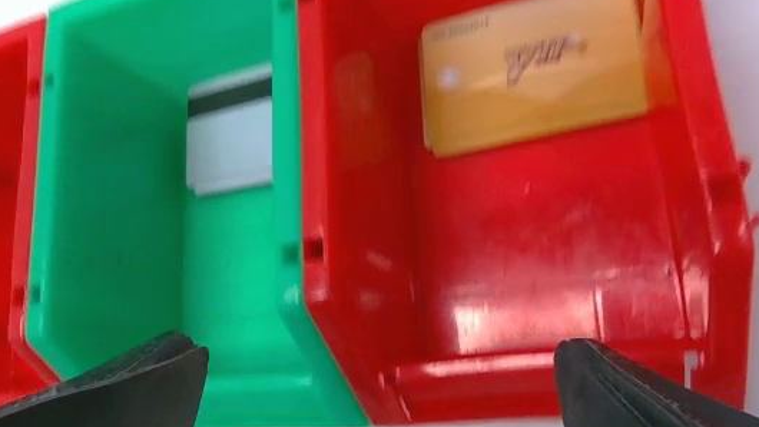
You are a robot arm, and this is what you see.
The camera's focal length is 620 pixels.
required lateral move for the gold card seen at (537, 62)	Right.
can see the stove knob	False.
